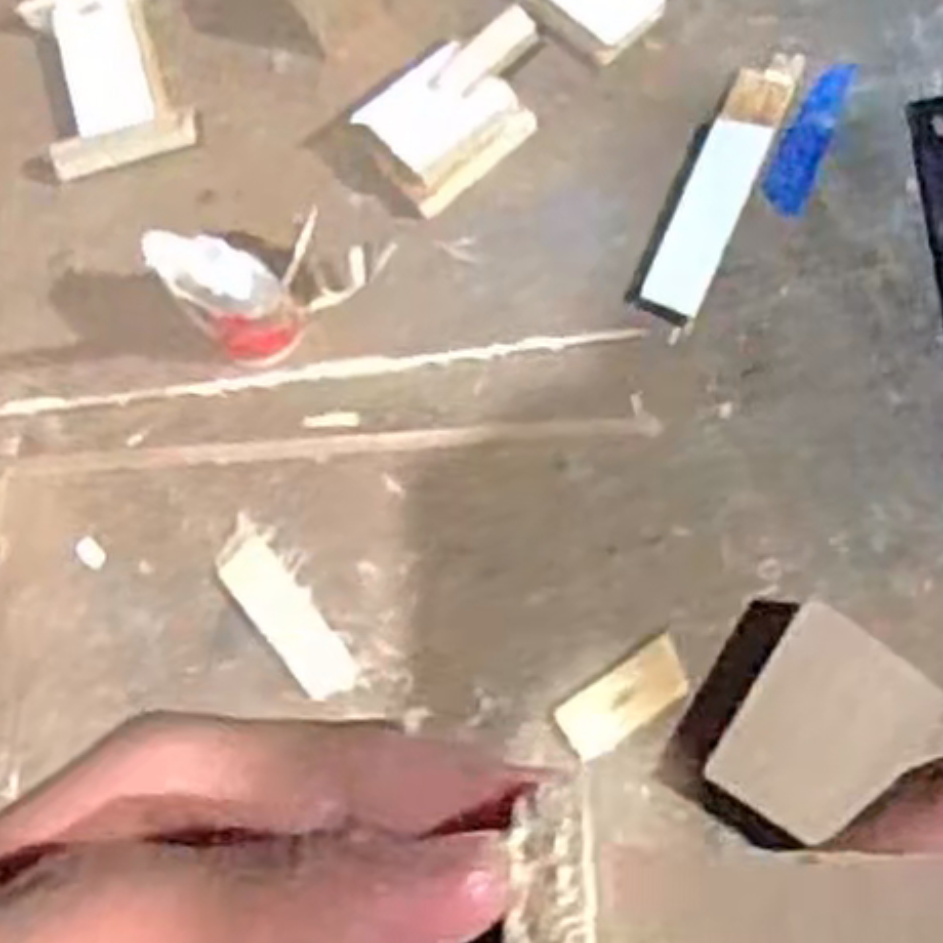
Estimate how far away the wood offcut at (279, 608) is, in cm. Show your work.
Opposite edges: (228, 537), (348, 694)
Real span ≈ 8.7 cm
Apparent span = √((348 - 228)² + (694 - 537)²) = 198 px
Focal length ≈ 1530 px
Distance from the camera = focal length · real span / apparent span = 1530 · 8.7 / 198 = 67.2 cm
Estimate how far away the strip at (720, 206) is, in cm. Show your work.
Opposite edges: (782, 55), (662, 317)
Real span ≈ 13.4 cm
Apparent span = √((782 - 662)² + (317 - 55)²) = 288 px
Distance from the camera = focal length · real span / apparent span = 1530 · 13.4 / 288 = 71.2 cm
